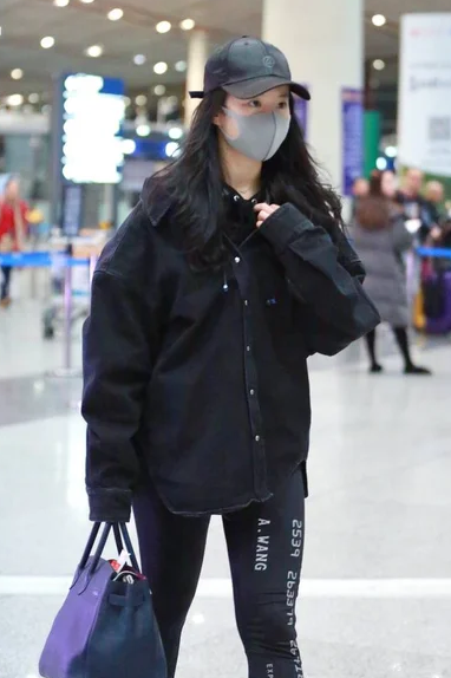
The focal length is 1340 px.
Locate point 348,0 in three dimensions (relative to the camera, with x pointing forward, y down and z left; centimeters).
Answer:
(1591, -402, -147)

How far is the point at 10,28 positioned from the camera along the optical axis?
579 inches

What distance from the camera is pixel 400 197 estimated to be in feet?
46.3

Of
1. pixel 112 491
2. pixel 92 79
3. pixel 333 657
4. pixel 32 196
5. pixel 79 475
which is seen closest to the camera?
pixel 112 491

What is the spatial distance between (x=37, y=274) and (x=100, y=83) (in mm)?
15417

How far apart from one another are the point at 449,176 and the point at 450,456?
25.9 ft

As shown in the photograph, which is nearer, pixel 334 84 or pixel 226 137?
pixel 226 137

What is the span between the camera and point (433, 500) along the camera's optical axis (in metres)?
6.19

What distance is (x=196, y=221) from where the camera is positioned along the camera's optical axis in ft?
8.52

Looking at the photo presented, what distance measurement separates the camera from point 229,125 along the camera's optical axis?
266 centimetres

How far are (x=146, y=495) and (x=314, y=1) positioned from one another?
13.7 meters

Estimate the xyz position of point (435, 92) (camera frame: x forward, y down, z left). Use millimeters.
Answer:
(14462, -2658, -2263)

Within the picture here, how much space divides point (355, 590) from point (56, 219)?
31.3ft

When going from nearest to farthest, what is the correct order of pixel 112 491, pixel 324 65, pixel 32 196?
pixel 112 491 → pixel 324 65 → pixel 32 196

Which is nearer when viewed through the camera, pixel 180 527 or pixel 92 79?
pixel 180 527

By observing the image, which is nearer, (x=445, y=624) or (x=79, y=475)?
(x=445, y=624)

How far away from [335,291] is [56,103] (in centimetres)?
891

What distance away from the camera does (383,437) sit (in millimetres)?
7872

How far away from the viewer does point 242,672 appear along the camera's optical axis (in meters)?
3.81

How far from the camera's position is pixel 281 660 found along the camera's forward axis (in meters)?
2.64

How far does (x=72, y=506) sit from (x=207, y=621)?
1740 millimetres

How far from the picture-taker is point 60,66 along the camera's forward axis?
18.5 metres

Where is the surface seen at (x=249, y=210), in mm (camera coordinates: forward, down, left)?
(2700, -258, -49)
